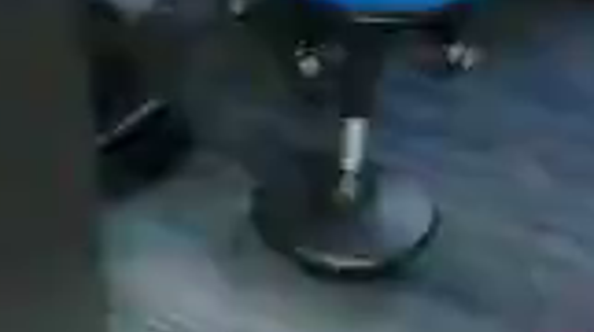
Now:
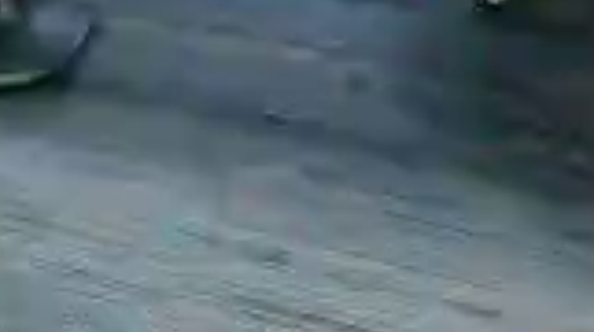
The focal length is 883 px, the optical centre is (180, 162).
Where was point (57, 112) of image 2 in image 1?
[389, 309]
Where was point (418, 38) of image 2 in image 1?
out of view
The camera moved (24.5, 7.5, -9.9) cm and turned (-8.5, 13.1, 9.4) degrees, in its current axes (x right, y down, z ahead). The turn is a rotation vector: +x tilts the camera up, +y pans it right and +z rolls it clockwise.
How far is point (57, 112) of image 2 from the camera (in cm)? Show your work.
Same point in image 1: (389, 309)
Lens distortion: small
Without the rotation = (389, 309) rotated by (8.5, -13.1, -9.4) degrees = (192, 156)
Parallax in x = 192 - 57 = 135 px
Pixels from centre = 192 - 180 = 12 px
Depth = (focal length * move right - pixels from centre * move ahead) / parallax = (883 * 24.5 - 12 * (-9.9)) / 135 = (21633.5 - (-118.8)) / 135 = 21752.3 / 135 = 161.1 cm
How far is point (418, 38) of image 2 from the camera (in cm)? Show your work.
Same point in image 1: out of view, so can't triangulate
Depth by eye ≈ 176.8 cm
